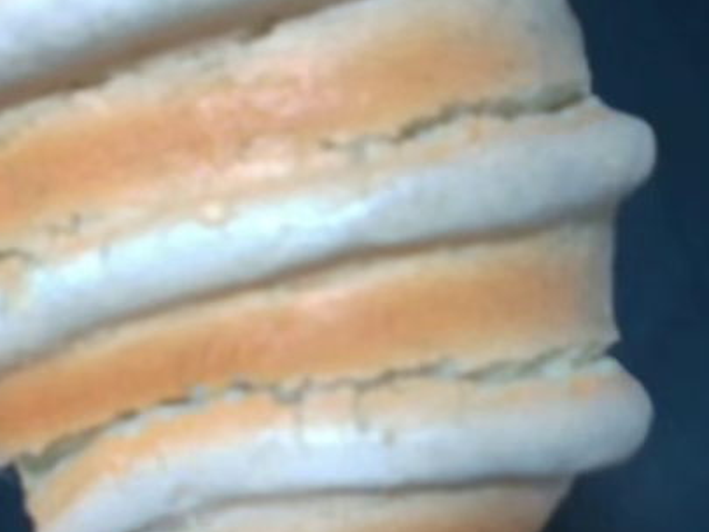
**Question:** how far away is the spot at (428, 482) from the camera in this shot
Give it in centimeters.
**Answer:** 7.7

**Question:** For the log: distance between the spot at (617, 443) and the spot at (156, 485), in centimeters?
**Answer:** 3.6

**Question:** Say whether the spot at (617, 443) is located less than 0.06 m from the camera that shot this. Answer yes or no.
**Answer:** No

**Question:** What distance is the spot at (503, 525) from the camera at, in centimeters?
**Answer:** 8.3

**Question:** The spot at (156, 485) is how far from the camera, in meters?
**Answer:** 0.079

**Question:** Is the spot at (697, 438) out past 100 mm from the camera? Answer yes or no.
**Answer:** Yes

